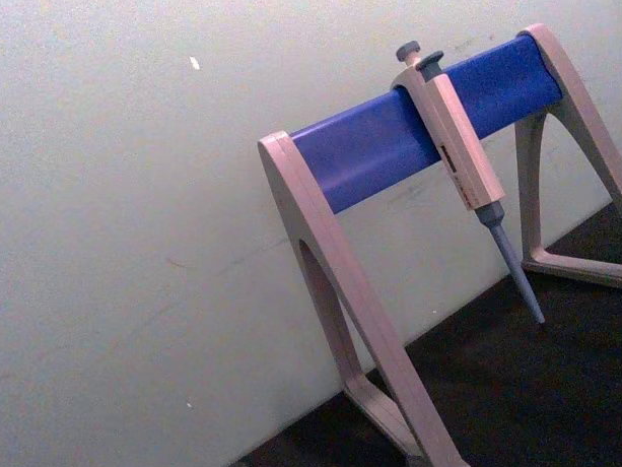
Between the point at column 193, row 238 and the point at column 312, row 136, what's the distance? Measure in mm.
Straight line: 177 millimeters.
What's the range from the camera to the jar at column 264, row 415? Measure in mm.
I'd need a view that shows the jar, and this one doesn't.
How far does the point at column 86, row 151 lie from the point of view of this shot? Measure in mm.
350 millimeters, roughly.
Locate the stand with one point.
column 399, row 143
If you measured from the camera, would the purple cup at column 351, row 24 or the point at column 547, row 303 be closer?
I don't see a purple cup.
